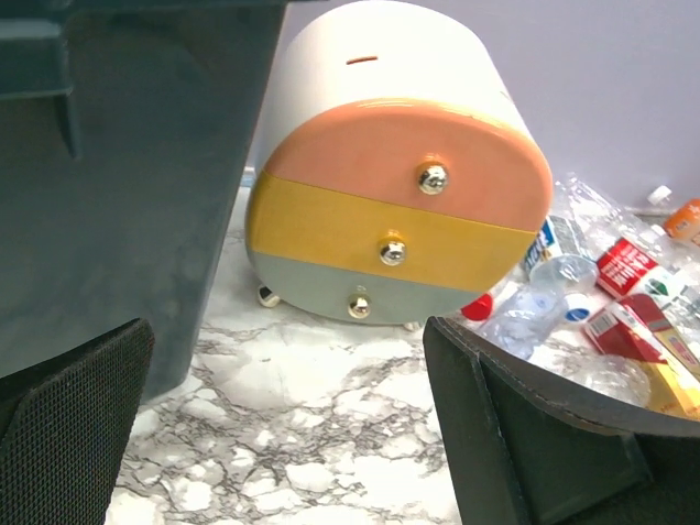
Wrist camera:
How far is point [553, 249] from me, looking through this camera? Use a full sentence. Measured from the camera, point [553, 249] is 580 millimeters away.
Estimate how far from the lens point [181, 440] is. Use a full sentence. In camera coordinates, point [181, 440] has a depth of 368 millimeters.
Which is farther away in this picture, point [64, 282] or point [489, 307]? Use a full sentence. Comparing point [64, 282] with point [489, 307], the object at greater depth is point [489, 307].
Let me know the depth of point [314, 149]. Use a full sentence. From the viewpoint of this photo, point [314, 149] is 316 millimeters away.
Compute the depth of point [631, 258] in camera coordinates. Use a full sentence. In camera coordinates, point [631, 258] has a depth of 614 millimeters.
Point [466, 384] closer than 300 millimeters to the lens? Yep
